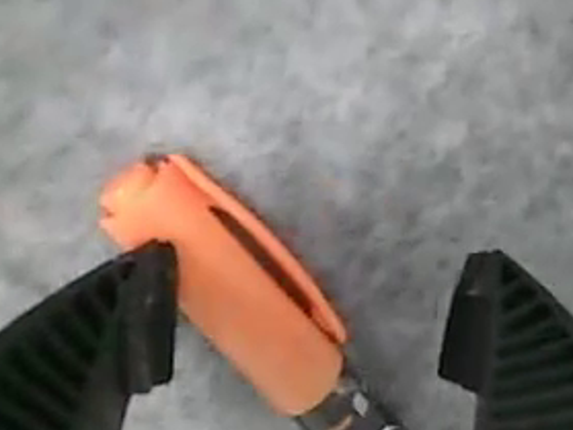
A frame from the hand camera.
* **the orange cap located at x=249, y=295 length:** 1.6 inches.
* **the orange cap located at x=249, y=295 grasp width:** 0.6 inches.
